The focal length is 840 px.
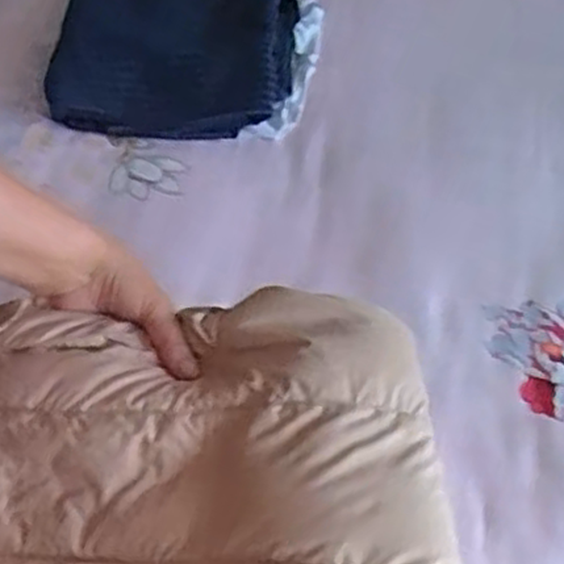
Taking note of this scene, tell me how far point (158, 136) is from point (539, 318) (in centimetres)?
41.8

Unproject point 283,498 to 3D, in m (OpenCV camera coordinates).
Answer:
(0.000, 0.128, 0.488)

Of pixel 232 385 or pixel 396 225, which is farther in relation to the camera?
pixel 396 225

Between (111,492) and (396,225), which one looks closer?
(111,492)

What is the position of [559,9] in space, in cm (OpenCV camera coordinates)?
(33.5, -33.1, 108.7)

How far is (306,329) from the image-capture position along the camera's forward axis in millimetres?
554

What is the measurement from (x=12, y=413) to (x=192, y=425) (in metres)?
0.121

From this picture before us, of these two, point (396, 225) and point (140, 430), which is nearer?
point (140, 430)

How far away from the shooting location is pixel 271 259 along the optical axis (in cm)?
79.9

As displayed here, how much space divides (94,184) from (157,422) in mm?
380

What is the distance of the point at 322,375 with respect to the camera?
534mm

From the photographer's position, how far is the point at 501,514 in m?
0.652

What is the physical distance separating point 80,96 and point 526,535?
633 mm

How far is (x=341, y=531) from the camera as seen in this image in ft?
1.565

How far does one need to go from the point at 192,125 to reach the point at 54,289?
1.180ft

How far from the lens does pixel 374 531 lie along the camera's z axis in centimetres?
47.9

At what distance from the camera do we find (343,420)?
518 mm

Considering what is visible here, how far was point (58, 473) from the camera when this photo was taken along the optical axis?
20.43 inches

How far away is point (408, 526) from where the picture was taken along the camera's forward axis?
1.595 ft

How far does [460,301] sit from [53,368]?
380 mm

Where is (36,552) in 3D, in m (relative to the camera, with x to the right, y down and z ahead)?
(-0.157, 0.173, 0.512)
